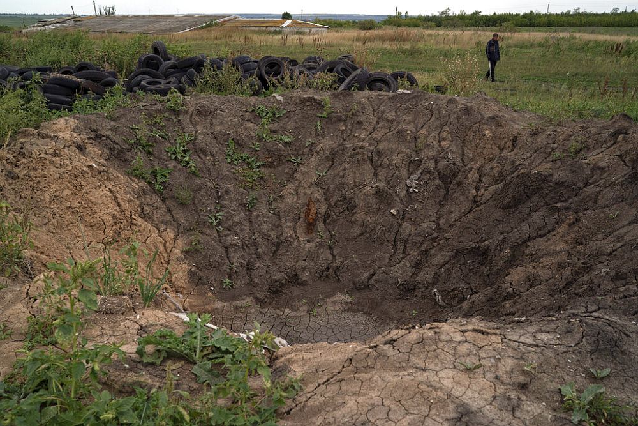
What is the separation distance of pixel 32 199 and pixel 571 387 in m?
5.68

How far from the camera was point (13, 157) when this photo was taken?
20.1ft

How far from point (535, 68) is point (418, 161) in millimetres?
10757

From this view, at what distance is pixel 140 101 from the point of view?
823 centimetres

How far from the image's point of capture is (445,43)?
21.5m

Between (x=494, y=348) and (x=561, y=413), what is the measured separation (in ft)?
2.24

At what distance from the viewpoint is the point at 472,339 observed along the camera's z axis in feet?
12.6

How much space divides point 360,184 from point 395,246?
1119mm

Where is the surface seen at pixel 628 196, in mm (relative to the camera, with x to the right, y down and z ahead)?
(3255, -174, 5336)

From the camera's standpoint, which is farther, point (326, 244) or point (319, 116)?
point (319, 116)

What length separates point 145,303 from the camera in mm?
4617

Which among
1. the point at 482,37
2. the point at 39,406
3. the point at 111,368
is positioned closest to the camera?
the point at 39,406

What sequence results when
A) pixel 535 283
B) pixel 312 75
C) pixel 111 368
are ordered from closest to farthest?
pixel 111 368 < pixel 535 283 < pixel 312 75

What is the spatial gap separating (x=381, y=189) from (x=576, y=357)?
12.4 feet

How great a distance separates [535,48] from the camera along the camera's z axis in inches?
801

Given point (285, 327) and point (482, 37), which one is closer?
point (285, 327)

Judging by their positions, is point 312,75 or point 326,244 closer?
point 326,244

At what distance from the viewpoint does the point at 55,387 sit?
316 centimetres

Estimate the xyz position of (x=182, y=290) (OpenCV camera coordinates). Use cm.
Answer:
(-159, 91, 594)

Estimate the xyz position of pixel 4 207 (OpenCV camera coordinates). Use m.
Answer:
(-3.37, -0.06, 5.44)

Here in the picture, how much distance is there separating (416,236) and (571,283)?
2206 millimetres

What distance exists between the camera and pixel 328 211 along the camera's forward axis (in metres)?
7.07

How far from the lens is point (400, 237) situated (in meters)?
6.59
